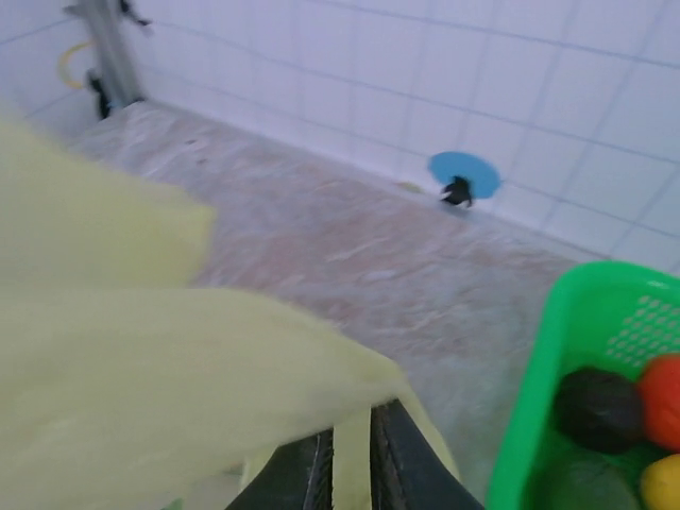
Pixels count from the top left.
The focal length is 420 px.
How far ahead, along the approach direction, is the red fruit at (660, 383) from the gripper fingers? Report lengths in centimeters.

15.8 cm.

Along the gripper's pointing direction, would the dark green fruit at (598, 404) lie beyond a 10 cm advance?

yep

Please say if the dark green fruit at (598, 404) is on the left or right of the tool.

Right, judging by the image.

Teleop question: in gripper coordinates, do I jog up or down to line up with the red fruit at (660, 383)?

In the end effector's frame, pointing straight at the red fruit at (660, 383) requires the gripper to move down.

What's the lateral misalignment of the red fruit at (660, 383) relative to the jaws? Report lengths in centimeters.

Should be 22.3 cm to the right.

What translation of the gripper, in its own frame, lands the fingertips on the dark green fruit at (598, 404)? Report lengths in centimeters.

Go 17.6 cm to the right, 14.9 cm down and 14.7 cm forward.

